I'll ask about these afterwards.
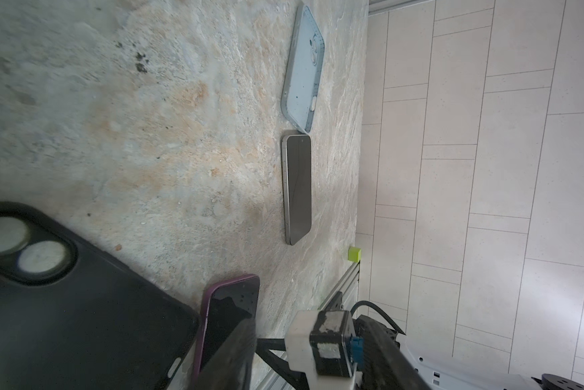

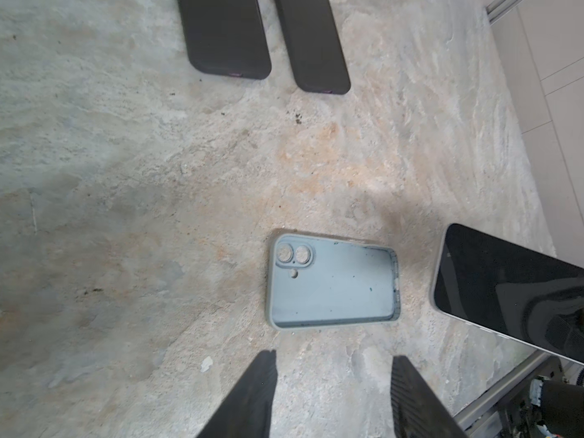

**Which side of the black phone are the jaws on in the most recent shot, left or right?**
left

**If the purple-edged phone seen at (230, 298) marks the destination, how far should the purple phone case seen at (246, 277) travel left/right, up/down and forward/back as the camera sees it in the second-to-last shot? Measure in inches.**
left 0.4; down 0.5; back 0.8

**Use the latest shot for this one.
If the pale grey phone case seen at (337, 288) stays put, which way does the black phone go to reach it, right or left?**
left

